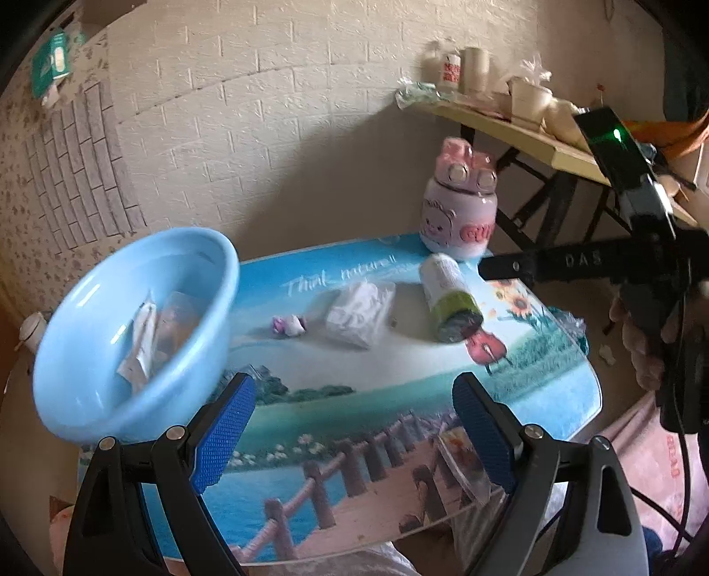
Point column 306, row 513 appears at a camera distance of 14.8 cm.
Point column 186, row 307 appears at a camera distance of 24.0 cm.
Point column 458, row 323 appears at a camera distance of 23.7 cm.
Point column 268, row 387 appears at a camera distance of 22.6 cm.
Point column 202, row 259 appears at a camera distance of 25.5 cm.
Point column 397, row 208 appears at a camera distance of 87.2 cm.
